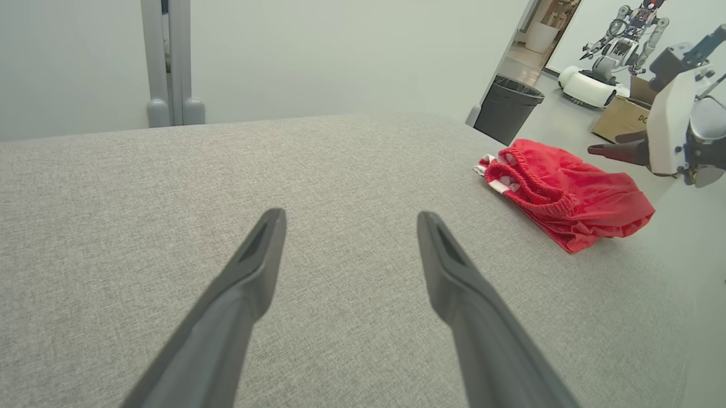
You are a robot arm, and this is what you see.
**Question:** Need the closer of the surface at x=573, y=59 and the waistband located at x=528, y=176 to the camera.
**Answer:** The waistband located at x=528, y=176

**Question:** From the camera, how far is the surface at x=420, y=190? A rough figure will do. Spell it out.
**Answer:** Thirty-six centimetres

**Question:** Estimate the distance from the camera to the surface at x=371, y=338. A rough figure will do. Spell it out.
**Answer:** Twenty centimetres

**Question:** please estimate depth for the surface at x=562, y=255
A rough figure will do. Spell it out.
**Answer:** Thirty-five centimetres

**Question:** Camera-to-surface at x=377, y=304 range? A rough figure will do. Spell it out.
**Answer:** Twenty-two centimetres

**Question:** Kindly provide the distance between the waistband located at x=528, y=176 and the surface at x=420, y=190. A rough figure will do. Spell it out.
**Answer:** Thirteen centimetres

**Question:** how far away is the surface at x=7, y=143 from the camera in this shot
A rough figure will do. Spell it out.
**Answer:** Twenty-six centimetres

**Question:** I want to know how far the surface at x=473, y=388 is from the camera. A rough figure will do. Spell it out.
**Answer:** Seven centimetres

